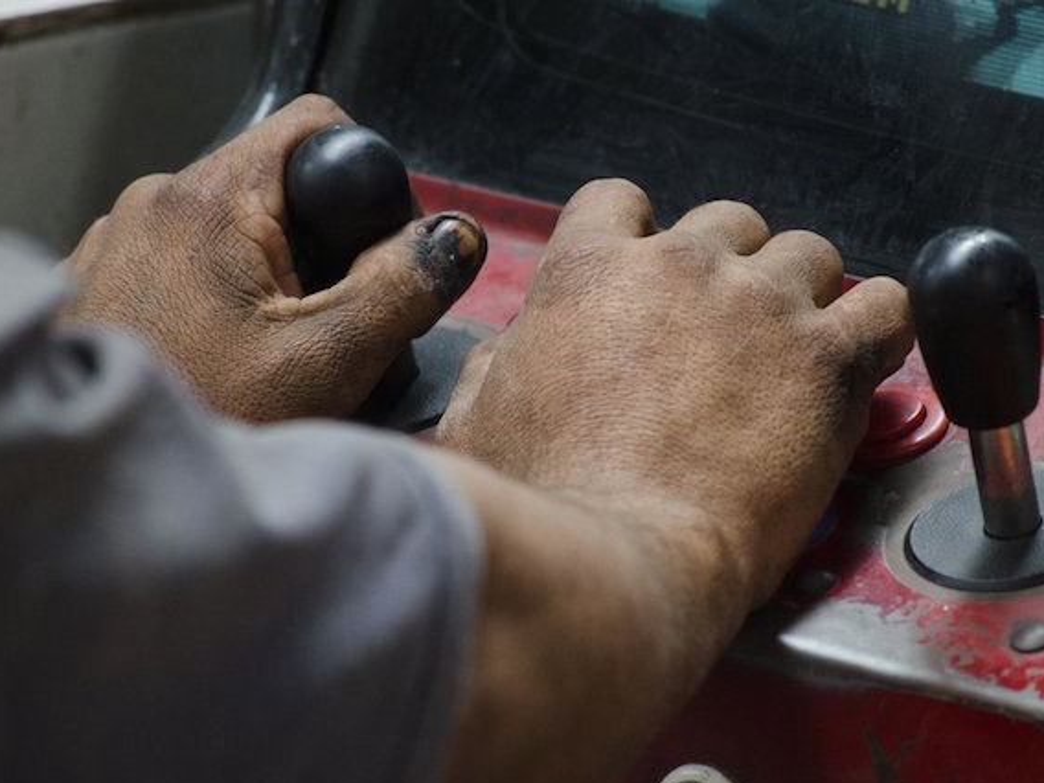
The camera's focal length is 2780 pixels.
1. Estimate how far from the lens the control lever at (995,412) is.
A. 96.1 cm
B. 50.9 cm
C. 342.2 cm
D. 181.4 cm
B. 50.9 cm
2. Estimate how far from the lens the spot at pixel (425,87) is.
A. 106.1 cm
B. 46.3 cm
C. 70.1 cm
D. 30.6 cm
C. 70.1 cm
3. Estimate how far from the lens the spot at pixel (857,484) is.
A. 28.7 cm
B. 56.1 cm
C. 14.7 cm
B. 56.1 cm
